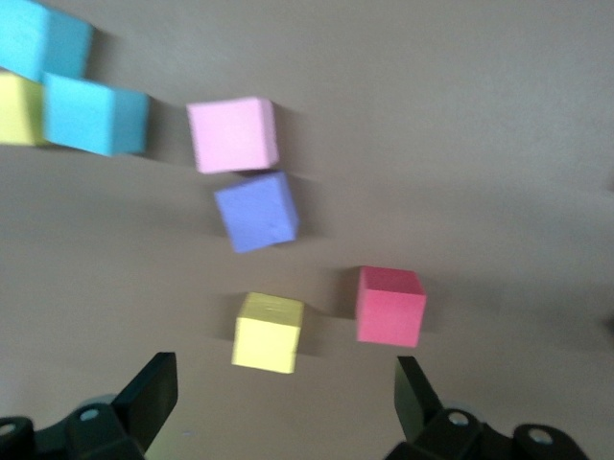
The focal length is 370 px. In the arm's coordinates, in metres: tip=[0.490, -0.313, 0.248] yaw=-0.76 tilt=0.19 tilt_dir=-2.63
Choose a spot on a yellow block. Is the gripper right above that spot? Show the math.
Yellow block: at (270, 320)
Going straight down, the gripper lands at: (313, 228)
Error right in the image ≈ -0.045 m
Error up in the image ≈ -0.085 m
Image right, in the arm's axes = (cos(yaw), sin(yaw)) = (cos(-0.76), sin(-0.76)) = (0.725, -0.689)
Image up, in the arm's axes = (-sin(yaw), cos(yaw)) = (0.689, 0.725)
Move = error right × image right + error up × image up = -0.045 × (0.725, -0.689) + (-0.085) × (0.689, 0.725) = (-0.091, -0.031) m
Goal = tip + move = (0.490, -0.313) + (-0.091, -0.031) = (0.399, -0.344) m
Distance to move = √((-0.091)² + (-0.031)²) = 0.096 m
Lined up (within 0.02 m)? 0.096 ≥ 0.02, so no
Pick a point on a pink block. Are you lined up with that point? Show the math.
Pink block: at (233, 131)
Going straight down, the gripper lands at: (313, 228)
Error right in the image ≈ -0.066 m
Error up in the image ≈ 0.104 m
Image right, in the arm's axes = (cos(yaw), sin(yaw)) = (cos(-0.76), sin(-0.76)) = (0.725, -0.689)
Image up, in the arm's axes = (-sin(yaw), cos(yaw)) = (0.689, 0.725)
Move = error right × image right + error up × image up = -0.066 × (0.725, -0.689) + 0.104 × (0.689, 0.725) = (0.024, 0.121) m
Goal = tip + move = (0.490, -0.313) + (0.024, 0.121) = (0.514, -0.192) m
Distance to move = √(0.024² + 0.121²) = 0.123 m
Lined up (within 0.02 m)? 0.123 ≥ 0.02, so no
